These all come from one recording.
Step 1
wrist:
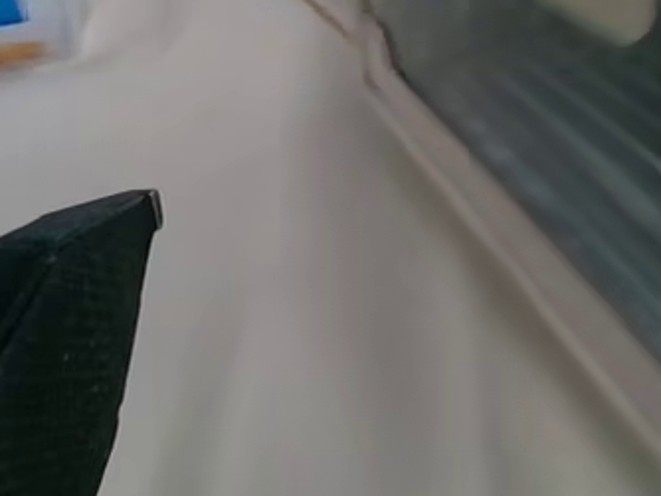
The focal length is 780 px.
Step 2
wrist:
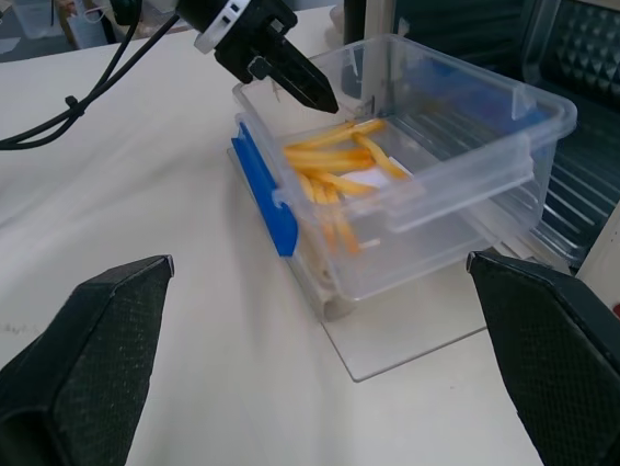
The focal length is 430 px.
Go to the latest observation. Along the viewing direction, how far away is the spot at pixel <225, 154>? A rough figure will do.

The depth at the spot at pixel <225, 154> is 43 centimeters.

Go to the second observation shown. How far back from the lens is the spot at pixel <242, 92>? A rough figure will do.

Seen from the camera, the spot at pixel <242, 92> lies at a depth of 34 centimeters.

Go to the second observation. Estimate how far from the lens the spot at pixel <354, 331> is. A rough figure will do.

The spot at pixel <354, 331> has a depth from the camera of 26 centimeters.

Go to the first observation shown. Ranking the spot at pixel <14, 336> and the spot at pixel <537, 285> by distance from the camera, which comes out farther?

Between the spot at pixel <537, 285> and the spot at pixel <14, 336>, the one that lies farther from the camera is the spot at pixel <537, 285>.

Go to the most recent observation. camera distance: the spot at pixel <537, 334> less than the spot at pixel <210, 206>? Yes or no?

Yes

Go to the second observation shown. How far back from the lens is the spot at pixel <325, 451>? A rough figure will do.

The distance from the camera to the spot at pixel <325, 451> is 21 centimeters.

